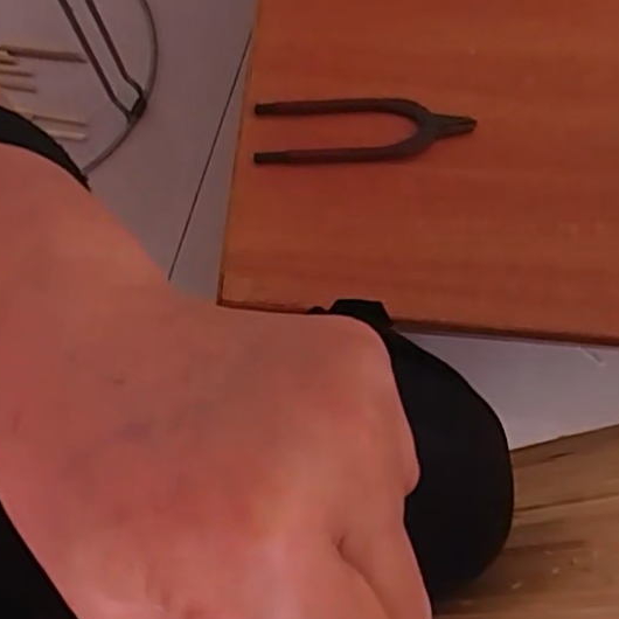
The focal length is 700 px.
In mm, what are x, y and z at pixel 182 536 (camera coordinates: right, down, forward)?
(-20, 36, 112)

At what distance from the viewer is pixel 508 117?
19.68 inches

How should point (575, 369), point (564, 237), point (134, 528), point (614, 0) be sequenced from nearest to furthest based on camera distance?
point (134, 528)
point (564, 237)
point (614, 0)
point (575, 369)

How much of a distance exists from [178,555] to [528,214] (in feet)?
1.369

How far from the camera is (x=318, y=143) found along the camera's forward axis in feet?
1.632

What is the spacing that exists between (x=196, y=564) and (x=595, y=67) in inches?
19.67

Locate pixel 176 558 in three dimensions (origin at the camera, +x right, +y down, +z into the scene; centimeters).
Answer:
(-2.1, 4.0, 11.3)

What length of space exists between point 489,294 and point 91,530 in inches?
15.03

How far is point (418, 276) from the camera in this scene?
475 mm

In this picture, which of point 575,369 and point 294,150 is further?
point 575,369

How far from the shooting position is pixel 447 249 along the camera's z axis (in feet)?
1.562

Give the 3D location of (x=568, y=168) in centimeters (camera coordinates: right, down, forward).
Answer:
(17.9, -9.7, 48.6)

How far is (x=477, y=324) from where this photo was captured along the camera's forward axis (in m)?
0.465

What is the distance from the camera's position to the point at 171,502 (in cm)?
11.4

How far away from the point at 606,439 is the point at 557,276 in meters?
0.134

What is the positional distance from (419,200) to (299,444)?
1.266 feet

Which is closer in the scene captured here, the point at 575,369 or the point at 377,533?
the point at 377,533

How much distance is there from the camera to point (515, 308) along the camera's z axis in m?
0.464

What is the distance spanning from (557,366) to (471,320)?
0.878ft

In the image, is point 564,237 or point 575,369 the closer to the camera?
point 564,237

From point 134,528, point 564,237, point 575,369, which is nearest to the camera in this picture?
point 134,528

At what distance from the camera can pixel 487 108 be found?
500 mm

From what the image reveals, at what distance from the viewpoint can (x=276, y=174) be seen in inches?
19.49
